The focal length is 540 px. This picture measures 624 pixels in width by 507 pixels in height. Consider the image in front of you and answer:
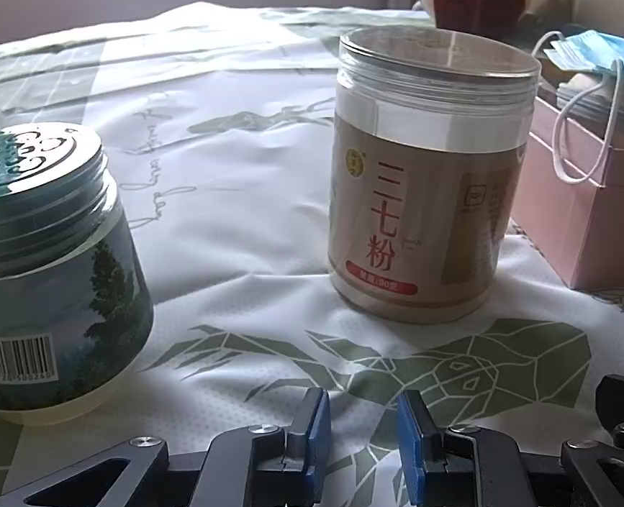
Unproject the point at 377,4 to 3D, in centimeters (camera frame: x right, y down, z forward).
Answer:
(25.0, -102.5, 204.1)

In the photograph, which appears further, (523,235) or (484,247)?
(523,235)

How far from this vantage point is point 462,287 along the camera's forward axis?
198mm

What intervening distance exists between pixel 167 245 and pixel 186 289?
0.037 m

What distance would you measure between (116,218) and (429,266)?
10.8 centimetres

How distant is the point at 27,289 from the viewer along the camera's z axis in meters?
0.132

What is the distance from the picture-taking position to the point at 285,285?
8.67 inches

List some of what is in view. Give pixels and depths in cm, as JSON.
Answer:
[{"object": "green-lidded jar", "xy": [28, 271], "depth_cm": 13.2}]

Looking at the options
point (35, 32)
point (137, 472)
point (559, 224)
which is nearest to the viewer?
point (137, 472)

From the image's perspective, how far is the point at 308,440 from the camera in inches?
4.26

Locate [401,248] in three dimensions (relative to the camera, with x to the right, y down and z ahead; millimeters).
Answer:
(31, -2, 189)

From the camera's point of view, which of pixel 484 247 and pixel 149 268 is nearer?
pixel 484 247

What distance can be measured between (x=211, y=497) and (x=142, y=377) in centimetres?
10.7

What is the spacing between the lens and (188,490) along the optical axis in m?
0.088

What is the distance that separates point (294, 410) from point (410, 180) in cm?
8.3

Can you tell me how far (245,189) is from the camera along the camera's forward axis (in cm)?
29.3

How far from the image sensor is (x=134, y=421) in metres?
0.156

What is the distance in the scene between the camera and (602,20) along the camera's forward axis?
0.778 metres
